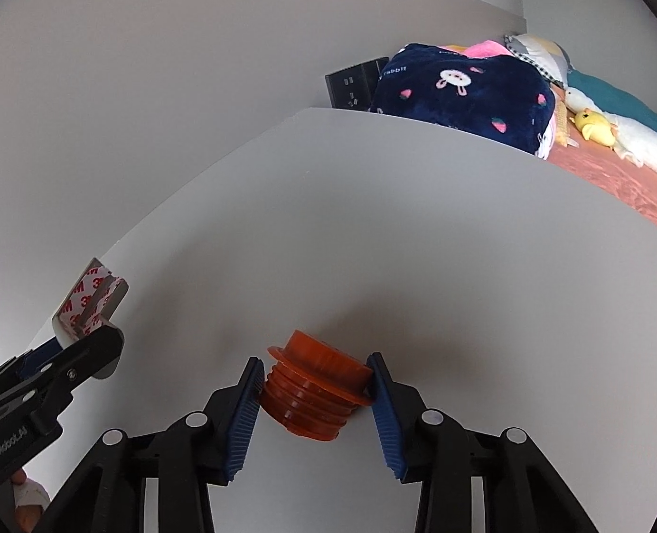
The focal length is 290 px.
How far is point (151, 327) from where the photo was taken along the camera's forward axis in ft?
0.56

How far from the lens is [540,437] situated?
0.09m

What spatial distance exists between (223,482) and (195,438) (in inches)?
0.57

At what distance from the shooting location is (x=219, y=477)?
5.6 cm

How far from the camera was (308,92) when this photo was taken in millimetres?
368

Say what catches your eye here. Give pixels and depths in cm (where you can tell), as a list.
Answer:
- orange ribbed plastic plug (315, 390): 8.9 cm
- black outlet panel (355, 86): 41.4 cm
- navy rabbit-print blanket (462, 86): 31.9 cm
- orange bedspread (647, 186)
- white table (457, 257): 15.8 cm

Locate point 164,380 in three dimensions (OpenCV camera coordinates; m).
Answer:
(-0.096, 0.065, 0.141)

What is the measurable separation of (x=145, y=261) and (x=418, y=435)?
0.805 feet

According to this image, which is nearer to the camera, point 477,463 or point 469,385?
point 477,463

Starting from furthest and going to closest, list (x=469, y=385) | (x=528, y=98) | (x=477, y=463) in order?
(x=528, y=98)
(x=469, y=385)
(x=477, y=463)

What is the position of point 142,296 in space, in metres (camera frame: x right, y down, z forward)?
(-0.144, 0.020, 0.193)

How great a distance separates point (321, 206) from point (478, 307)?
0.428 ft

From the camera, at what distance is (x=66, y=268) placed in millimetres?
216

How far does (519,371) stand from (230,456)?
125 millimetres

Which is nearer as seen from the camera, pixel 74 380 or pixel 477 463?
pixel 477 463

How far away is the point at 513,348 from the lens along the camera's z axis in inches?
4.59

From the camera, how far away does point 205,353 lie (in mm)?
149

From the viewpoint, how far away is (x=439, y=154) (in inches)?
9.21
